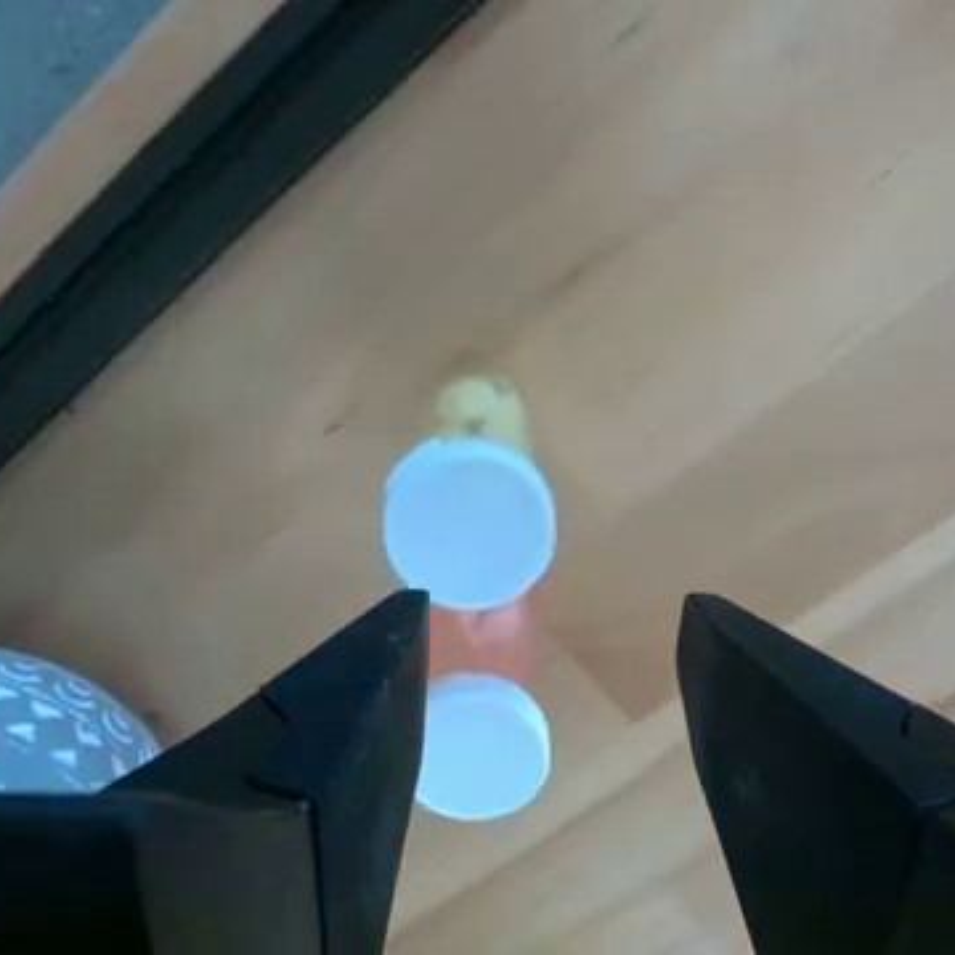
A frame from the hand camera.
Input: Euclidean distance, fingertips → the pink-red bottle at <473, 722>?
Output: 3.7 centimeters
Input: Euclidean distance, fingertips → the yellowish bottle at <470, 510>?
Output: 2.5 centimeters
